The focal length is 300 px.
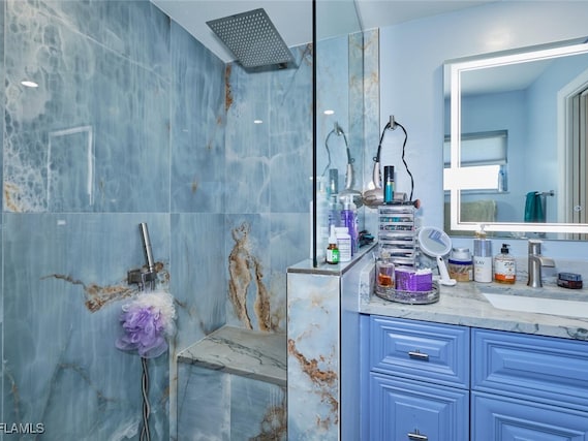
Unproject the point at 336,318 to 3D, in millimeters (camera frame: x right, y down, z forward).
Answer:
(124, 284, 851)

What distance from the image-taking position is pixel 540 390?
0.87 metres

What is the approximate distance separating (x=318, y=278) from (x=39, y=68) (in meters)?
1.06

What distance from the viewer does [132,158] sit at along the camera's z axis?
48.7 inches

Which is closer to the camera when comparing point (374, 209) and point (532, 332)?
point (532, 332)

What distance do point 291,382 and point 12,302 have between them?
0.84 metres

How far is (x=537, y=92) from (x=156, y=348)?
2026mm

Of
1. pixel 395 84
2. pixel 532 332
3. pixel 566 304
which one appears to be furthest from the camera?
pixel 395 84

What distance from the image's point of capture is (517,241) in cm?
136

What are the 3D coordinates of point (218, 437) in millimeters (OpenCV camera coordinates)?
(-328, 951, 1306)

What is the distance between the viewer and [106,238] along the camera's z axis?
3.72 ft

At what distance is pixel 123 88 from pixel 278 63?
2.89 feet

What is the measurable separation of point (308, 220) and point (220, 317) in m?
0.80

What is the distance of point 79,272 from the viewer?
1043mm

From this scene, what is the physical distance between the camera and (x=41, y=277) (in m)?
0.94

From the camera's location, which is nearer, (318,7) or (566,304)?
(318,7)

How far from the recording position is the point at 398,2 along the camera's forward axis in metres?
1.40

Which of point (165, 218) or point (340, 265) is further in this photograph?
point (165, 218)

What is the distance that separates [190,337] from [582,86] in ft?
7.15

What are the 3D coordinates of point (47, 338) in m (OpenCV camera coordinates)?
(-0.77, 0.37, 0.95)

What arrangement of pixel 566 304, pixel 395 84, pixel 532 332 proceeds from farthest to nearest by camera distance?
pixel 395 84, pixel 566 304, pixel 532 332

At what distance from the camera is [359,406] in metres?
1.09

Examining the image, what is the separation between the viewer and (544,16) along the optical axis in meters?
1.32
